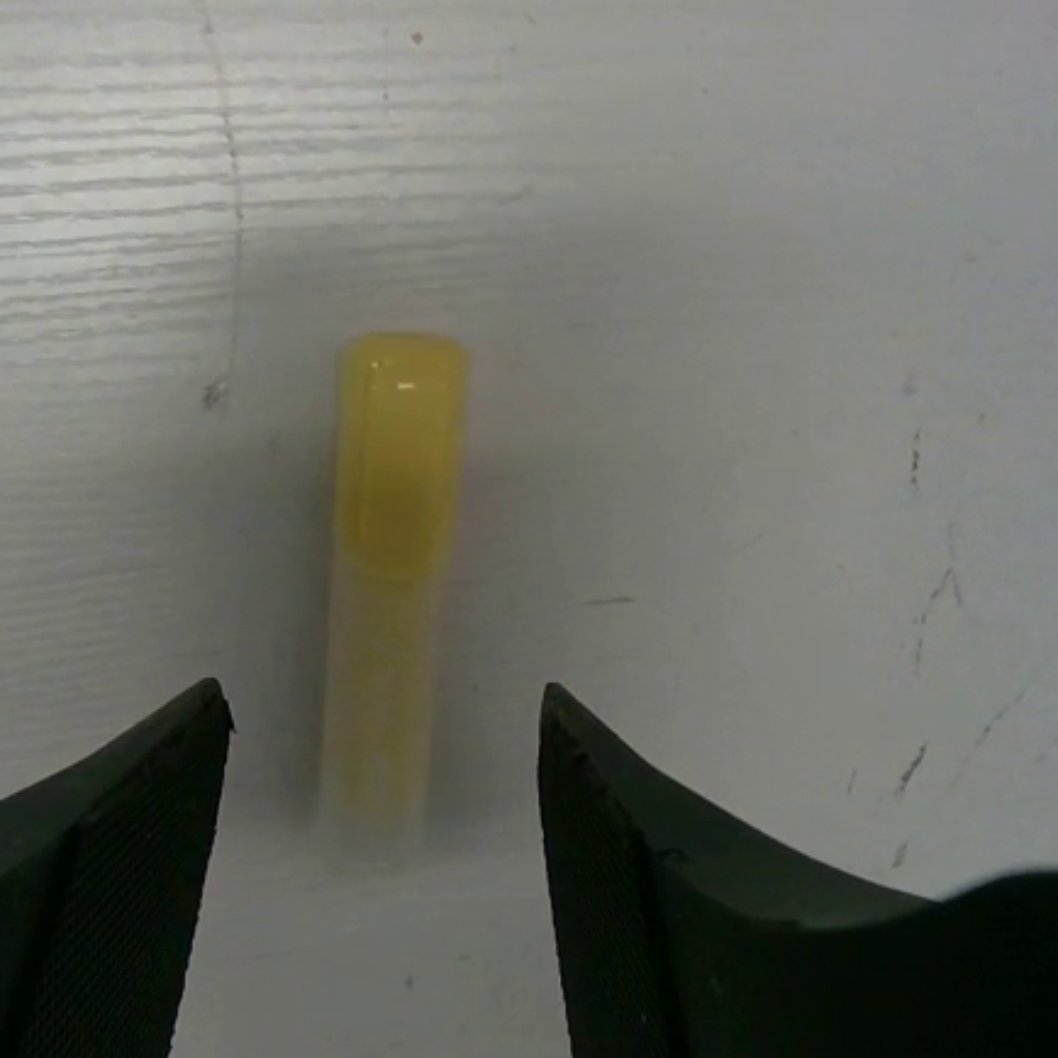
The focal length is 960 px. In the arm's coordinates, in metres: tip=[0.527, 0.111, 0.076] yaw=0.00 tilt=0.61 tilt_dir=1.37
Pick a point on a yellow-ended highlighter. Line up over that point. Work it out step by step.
Yellow-ended highlighter: at (401, 379)
Going straight down, the gripper lands at: (357, 612)
Offset right in the picture ~ 0.008 m
Offset up in the picture ~ 0.047 m
Picture right, in the arm's axes = (cos(yaw), sin(yaw)) = (cos(0.00), sin(0.00)) = (1.000, 0.000)
Picture up, in the arm's axes = (-sin(yaw), cos(yaw)) = (0.000, 1.000)
Move = offset right * picture right + offset up * picture up = 0.008 * (1.000, 0.000) + 0.047 * (0.000, 1.000) = (0.008, 0.047) m
Target = tip + move = (0.527, 0.111) + (0.008, 0.047) = (0.535, 0.158) m
Distance to move = sqrt(0.008**2 + 0.047**2) = 0.048 m
Already lined up (within 0.02 m)? 0.048 >= 0.02, so no
